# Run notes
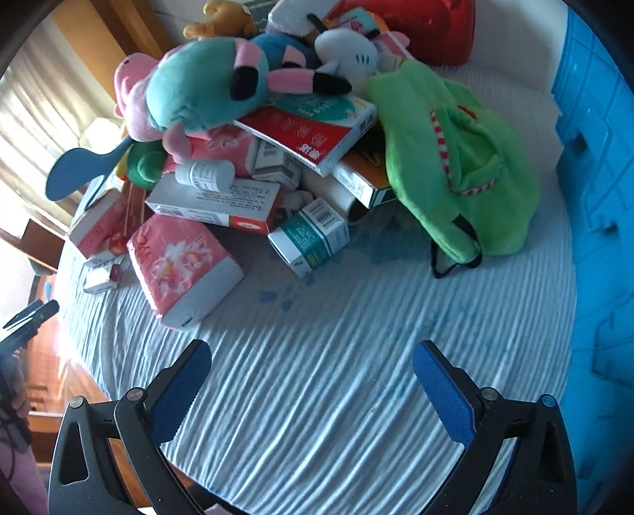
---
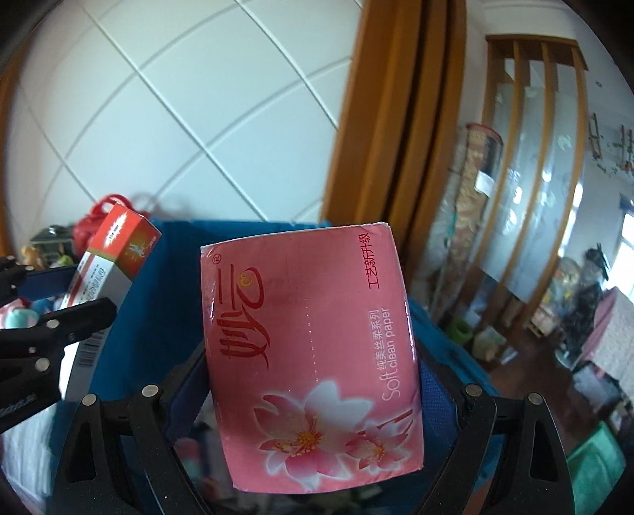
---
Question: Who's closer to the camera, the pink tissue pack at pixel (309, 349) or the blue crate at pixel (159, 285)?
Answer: The pink tissue pack

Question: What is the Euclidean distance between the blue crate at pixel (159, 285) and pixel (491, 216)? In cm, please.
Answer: 140 centimetres

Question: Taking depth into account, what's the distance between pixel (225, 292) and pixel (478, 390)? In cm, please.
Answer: 10 centimetres

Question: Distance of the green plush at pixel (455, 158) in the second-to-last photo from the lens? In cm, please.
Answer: 17 centimetres

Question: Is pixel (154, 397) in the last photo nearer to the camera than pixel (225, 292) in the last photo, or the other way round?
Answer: Pixel (154, 397) in the last photo

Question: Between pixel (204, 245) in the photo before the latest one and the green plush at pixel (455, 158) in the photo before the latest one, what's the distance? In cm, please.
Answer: 23 centimetres

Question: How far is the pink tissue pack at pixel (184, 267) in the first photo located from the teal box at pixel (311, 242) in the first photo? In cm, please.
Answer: 11 centimetres

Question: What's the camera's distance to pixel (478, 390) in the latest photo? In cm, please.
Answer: 6 centimetres

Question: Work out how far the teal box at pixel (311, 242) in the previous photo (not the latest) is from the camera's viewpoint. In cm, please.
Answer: 19 centimetres

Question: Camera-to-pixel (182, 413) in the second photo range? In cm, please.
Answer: 7 centimetres

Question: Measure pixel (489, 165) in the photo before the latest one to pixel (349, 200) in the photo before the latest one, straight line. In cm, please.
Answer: 14 centimetres

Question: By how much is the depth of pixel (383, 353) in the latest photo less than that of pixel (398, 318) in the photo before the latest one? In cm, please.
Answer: 10 centimetres

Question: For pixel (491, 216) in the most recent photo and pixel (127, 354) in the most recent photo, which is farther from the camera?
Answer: Pixel (491, 216) in the most recent photo

